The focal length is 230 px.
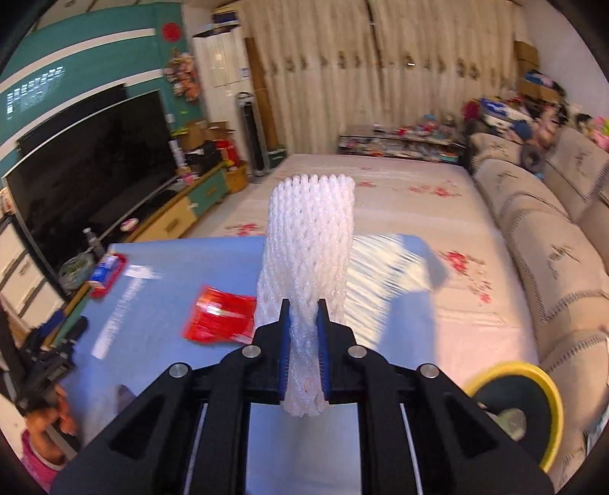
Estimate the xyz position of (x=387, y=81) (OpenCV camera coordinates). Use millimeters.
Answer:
(915, -1800, 1903)

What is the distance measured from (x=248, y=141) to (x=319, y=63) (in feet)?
3.856

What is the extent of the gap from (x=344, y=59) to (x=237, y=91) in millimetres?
1191

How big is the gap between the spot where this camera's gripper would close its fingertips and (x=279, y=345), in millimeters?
50

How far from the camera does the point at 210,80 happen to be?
5.984 feet

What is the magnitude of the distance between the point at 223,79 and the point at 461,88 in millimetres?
2464

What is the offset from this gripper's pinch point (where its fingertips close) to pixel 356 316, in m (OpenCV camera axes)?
(0.061, 0.040, 0.125)

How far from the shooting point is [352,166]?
195.0 centimetres

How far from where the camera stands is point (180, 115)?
6.114 feet

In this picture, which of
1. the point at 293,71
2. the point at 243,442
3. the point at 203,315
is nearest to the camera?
the point at 243,442

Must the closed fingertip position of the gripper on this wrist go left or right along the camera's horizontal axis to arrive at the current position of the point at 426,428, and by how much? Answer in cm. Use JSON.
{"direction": "right", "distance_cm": 3.4}

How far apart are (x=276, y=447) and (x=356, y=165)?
6.768ft

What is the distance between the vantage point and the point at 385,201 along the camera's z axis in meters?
1.412

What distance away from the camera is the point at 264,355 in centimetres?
7.5

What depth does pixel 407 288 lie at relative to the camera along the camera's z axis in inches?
10.04

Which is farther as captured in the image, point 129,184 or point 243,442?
point 129,184

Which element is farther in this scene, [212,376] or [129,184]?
[129,184]

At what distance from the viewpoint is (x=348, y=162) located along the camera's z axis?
2036 mm

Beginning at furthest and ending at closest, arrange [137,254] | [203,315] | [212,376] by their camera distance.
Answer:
[137,254], [203,315], [212,376]

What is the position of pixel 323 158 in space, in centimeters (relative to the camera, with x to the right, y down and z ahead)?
(21.2, -90.6, 221.0)

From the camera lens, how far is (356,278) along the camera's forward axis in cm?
28.6

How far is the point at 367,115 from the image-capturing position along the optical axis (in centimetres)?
224.5

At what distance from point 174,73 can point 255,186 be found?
154.2 cm

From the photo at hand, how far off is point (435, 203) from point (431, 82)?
156.7 centimetres

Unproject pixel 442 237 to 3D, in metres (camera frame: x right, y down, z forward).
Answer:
(0.748, -0.068, 1.092)

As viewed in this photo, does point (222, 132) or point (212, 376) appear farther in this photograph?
point (222, 132)

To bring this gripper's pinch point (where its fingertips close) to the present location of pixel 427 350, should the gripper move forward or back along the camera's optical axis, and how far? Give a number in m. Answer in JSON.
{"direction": "forward", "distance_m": 0.075}
